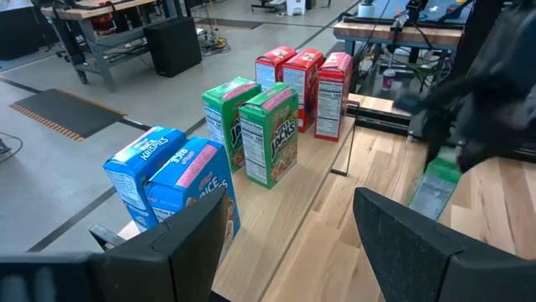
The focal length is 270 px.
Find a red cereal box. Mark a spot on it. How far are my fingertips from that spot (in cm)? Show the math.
Where the fingertips would meet: at (294, 200), depth ≈ 11.0 cm
Red cereal box: at (336, 70), depth ≈ 38.8 cm
Forward = object depth - fingertip depth = 38.8 - 11.0 = 27.8 cm
Right of the fingertips ≈ 8.5 cm
Down from the fingertips ≈ -13.8 cm
Distance = √(forward² + right² + down²) = √(27.8² + 8.5² + (-13.8)²) = 32.2 cm
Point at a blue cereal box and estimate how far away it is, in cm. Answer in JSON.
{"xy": [131, 167], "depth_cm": 23.8}
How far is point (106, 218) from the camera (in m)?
1.64
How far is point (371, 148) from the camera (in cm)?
68.0
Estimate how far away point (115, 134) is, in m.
2.41
